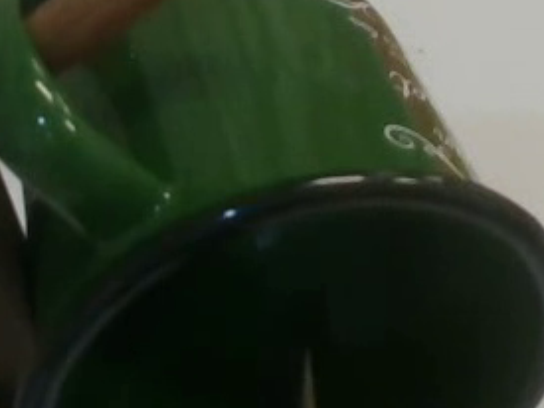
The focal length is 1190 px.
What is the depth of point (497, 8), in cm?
58.2
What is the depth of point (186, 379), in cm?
22.3
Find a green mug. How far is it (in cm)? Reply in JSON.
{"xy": [248, 185], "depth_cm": 17.4}
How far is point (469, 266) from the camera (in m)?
0.211
